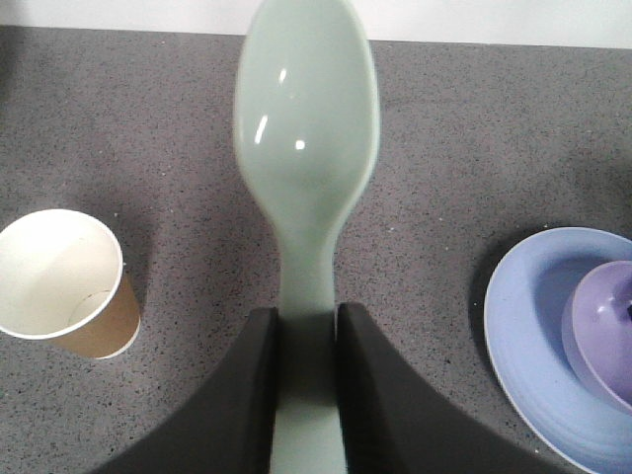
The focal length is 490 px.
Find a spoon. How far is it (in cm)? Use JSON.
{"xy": [306, 93], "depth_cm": 16.4}
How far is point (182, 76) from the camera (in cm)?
57.6
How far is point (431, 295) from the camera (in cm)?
46.9
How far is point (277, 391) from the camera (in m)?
0.106
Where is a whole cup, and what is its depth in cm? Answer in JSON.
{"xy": [66, 295], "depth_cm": 40.4}
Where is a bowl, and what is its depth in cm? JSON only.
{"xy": [597, 310], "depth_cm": 46.3}
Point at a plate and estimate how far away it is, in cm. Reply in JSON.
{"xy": [536, 276], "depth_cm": 47.1}
